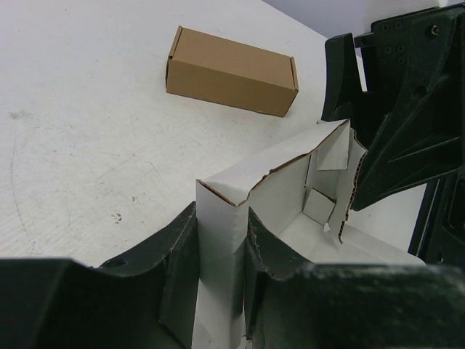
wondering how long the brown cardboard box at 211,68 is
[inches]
7.0
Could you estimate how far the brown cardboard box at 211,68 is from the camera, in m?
0.374
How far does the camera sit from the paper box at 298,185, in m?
0.209
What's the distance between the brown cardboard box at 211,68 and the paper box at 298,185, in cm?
23.4
